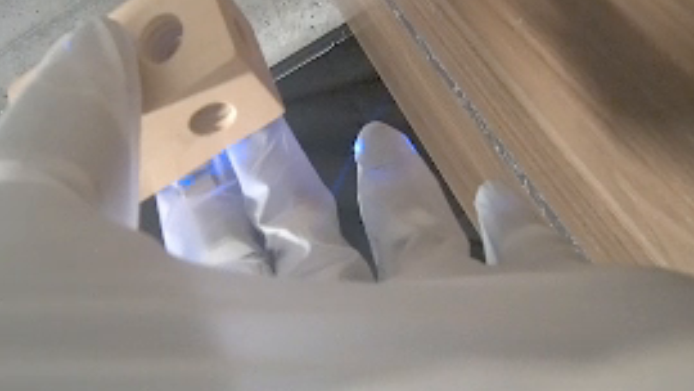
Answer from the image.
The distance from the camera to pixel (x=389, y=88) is 0.750m.
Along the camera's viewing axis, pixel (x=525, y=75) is 0.269m out.
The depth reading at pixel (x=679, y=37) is 0.153m.
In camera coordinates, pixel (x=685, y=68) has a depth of 0.158m.
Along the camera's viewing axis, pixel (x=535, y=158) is 0.313m out.
